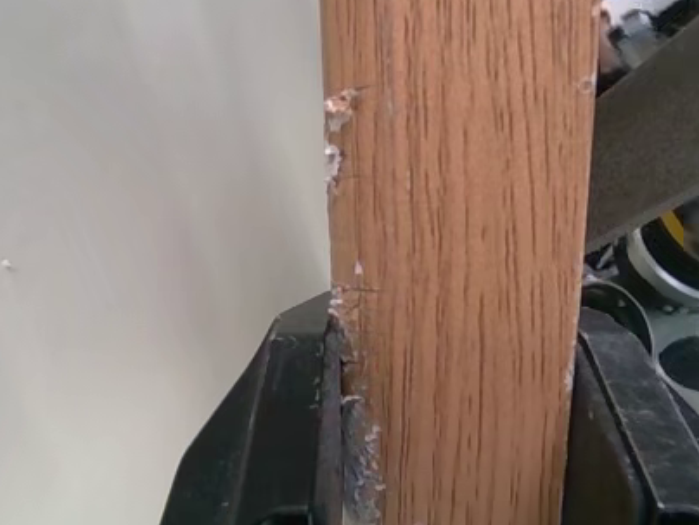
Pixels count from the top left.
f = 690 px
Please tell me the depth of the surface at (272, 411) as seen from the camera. 2.8 inches
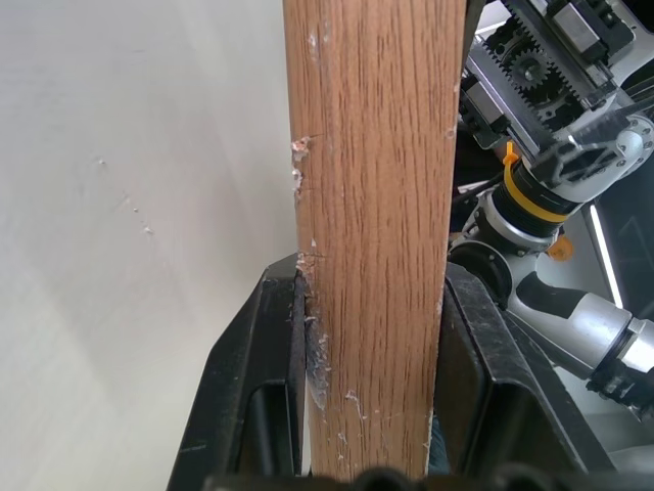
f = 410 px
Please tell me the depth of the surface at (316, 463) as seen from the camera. 3.7 inches
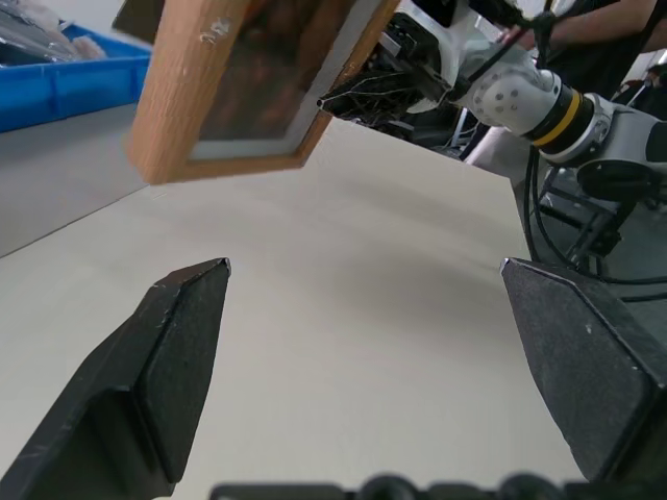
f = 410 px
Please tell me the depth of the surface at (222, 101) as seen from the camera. 8.1 inches
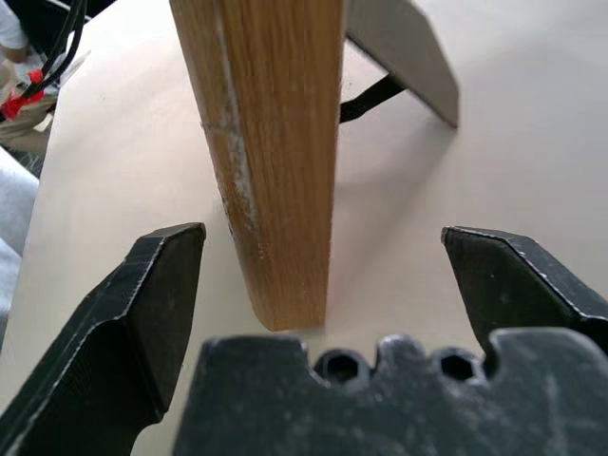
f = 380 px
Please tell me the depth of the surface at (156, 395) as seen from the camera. 2.6 inches
